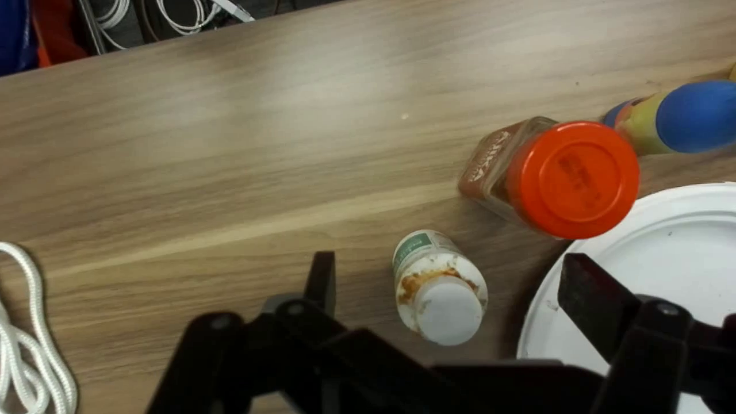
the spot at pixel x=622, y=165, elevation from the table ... 10.7 cm
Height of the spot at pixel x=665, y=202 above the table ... 2.0 cm
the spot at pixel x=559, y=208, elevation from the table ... 10.8 cm
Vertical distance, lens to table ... 26.2 cm
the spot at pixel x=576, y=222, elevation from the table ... 10.7 cm
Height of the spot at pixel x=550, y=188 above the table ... 10.8 cm
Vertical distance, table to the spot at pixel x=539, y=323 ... 2.0 cm
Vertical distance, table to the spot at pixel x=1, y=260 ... 0.0 cm
